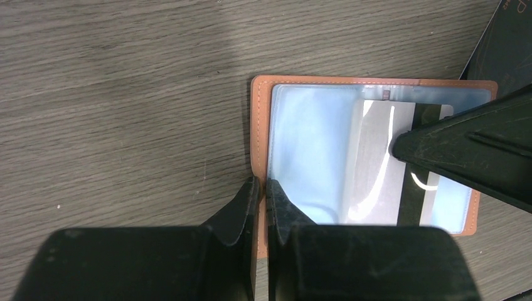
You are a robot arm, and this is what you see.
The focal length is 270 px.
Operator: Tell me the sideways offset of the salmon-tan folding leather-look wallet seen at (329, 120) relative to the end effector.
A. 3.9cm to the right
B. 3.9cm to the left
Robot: A
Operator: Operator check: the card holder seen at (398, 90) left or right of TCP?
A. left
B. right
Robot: B
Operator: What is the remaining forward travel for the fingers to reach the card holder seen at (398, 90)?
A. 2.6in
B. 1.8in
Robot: B
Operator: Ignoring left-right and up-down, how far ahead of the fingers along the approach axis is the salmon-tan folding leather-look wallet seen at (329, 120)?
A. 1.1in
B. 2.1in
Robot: A
